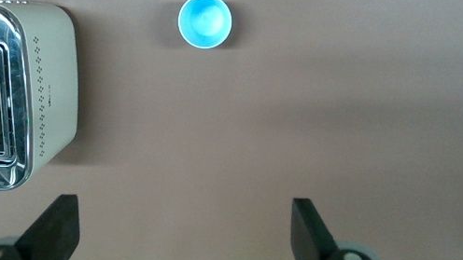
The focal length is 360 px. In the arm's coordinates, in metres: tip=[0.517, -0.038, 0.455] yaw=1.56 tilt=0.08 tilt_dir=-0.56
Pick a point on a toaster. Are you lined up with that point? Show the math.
Toaster: pixel (11, 48)
Going straight down, the gripper lands at: (213, 75)
Error right in the picture ≈ -0.241 m
Error up in the picture ≈ 0.062 m
Picture right, in the arm's axes = (cos(yaw), sin(yaw)) = (cos(1.56), sin(1.56)) = (0.011, 1.000)
Picture up, in the arm's axes = (-sin(yaw), cos(yaw)) = (-1.000, 0.011)
Move = error right × picture right + error up × picture up = -0.241 × (0.011, 1.000) + 0.062 × (-1.000, 0.011) = (-0.065, -0.240) m
Target = tip + move = (0.517, -0.038) + (-0.065, -0.240) = (0.452, -0.278) m
Length of the move = √((-0.065)² + (-0.240)²) = 0.249 m
Lined up (within 0.02 m)? 0.249 ≥ 0.02, so no
